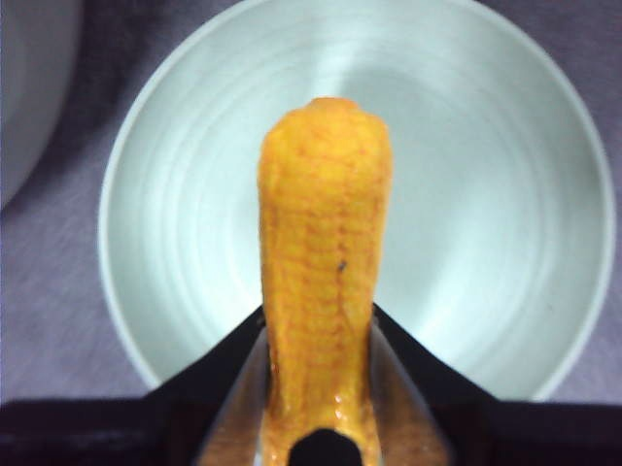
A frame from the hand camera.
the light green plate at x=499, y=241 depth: 19.7 centimeters
